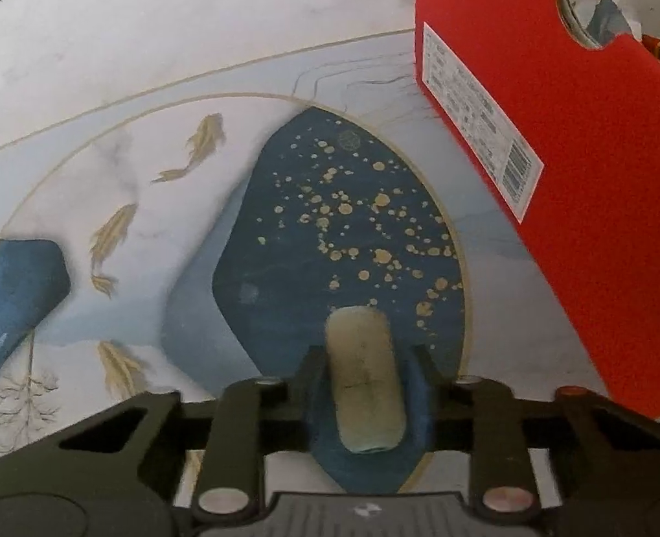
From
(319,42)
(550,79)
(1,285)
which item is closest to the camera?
(550,79)

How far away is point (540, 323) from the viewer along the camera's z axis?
0.179 meters

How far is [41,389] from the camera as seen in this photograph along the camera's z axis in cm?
18.4

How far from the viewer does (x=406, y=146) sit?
231 mm

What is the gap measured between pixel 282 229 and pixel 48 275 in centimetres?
12.2

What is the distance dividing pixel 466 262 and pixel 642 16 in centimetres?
23.0

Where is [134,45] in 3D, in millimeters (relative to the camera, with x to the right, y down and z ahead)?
(-146, -160, 308)

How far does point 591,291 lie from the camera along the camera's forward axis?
0.512 ft

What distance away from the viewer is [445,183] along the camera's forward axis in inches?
8.56

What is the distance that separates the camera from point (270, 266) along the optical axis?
0.204m

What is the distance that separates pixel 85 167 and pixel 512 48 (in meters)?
0.228

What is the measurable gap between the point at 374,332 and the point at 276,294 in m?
0.062

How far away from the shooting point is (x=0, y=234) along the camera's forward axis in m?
0.232

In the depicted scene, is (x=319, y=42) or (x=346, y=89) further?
(x=319, y=42)

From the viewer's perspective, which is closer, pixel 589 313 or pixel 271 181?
pixel 589 313

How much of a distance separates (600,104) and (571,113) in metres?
0.015

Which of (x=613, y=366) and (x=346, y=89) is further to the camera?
(x=346, y=89)

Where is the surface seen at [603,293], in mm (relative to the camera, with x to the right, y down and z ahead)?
(93, 10, 148)

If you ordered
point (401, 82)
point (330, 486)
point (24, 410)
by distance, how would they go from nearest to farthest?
point (330, 486) → point (24, 410) → point (401, 82)

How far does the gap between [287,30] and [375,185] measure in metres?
0.147

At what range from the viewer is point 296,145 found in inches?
9.36

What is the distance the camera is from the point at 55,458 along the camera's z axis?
0.220 feet

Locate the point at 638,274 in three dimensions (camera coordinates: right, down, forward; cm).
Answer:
(9.3, 0.3, 12.6)
